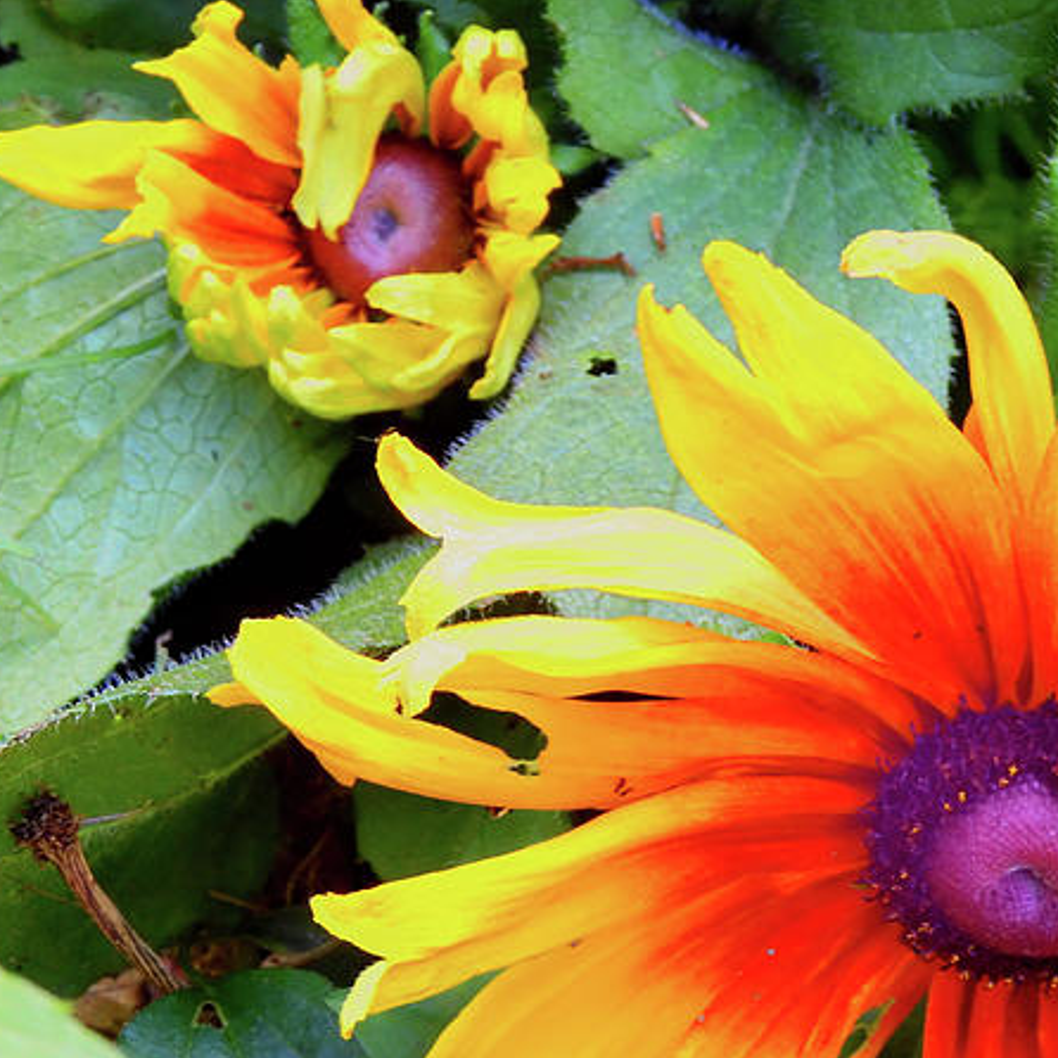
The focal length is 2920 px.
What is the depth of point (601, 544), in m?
0.18
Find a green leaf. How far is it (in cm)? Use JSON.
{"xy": [698, 205], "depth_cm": 22.9}
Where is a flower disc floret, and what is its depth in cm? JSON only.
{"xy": [1028, 845], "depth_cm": 18.5}
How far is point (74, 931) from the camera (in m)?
0.21
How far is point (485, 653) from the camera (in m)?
0.17
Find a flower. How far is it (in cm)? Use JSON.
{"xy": [1014, 772], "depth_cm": 18.8}
